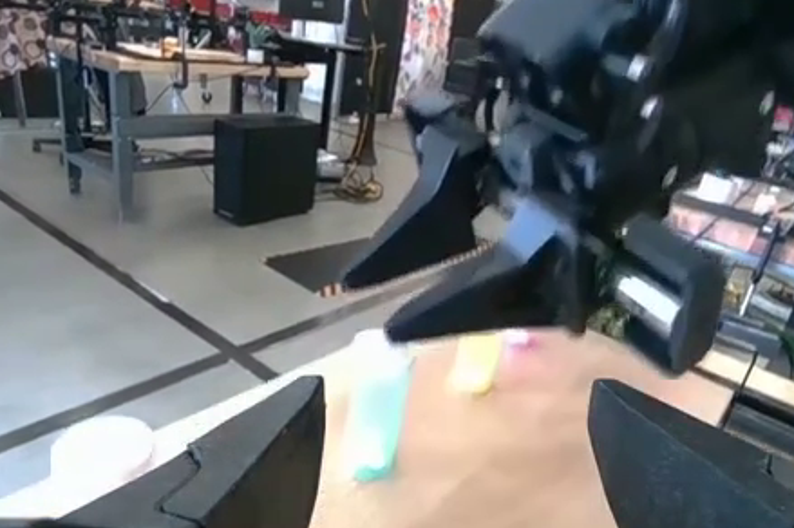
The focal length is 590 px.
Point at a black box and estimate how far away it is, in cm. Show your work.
Position in the image: (264, 143)
Endpoints: (266, 114), (266, 221)
Apparent size = 221 - 114 = 107 px
Actual size ~ 59.4 cm
Distance = focal length * actual size / apparent size = 590 * 59.4 / 107 = 327.5 cm
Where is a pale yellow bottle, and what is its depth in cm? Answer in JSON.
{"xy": [474, 375], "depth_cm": 33.3}
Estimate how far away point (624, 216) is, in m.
0.248
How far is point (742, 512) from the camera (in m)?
0.066
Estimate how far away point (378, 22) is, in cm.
433.4
